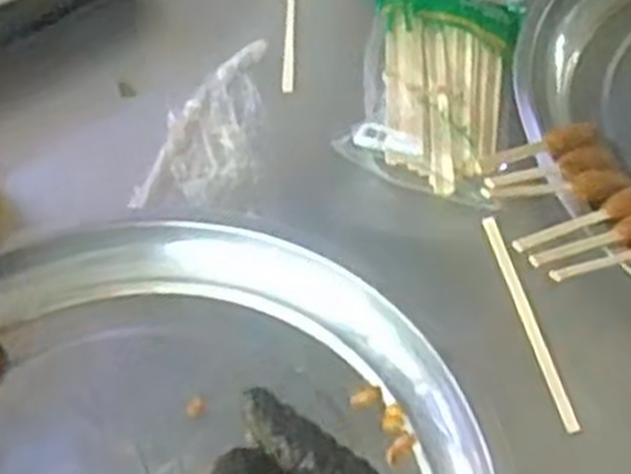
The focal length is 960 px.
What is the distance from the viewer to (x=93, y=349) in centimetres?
70.6

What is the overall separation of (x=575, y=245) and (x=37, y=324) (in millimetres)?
389

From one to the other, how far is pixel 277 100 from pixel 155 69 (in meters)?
0.113

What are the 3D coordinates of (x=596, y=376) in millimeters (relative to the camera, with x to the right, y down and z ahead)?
(197, 98, 663)

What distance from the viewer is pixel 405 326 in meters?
0.656

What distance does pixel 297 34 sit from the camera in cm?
86.8

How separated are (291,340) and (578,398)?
203 millimetres

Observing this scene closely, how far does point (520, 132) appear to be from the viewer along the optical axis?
0.770 metres

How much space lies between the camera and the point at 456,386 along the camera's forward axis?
0.627 meters

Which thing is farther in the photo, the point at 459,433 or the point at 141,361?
the point at 141,361

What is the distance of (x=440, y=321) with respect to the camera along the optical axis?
70.3cm

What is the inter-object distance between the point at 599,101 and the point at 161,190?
37.5cm

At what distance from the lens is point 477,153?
0.768 m

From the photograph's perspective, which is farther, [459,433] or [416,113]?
[416,113]

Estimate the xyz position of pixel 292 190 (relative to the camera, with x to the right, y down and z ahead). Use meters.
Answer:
(-0.017, -0.039, 0.788)

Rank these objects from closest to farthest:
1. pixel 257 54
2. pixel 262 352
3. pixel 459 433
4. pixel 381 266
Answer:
pixel 459 433 < pixel 262 352 < pixel 381 266 < pixel 257 54

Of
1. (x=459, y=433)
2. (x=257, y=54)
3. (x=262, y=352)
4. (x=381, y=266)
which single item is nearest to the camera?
(x=459, y=433)

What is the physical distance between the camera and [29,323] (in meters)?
0.717

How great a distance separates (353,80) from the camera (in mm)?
844

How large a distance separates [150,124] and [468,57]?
279 mm

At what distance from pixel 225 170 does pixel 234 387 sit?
0.190 m

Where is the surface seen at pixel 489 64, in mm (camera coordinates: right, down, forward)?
(153, -151, 825)

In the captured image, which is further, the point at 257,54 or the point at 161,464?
the point at 257,54
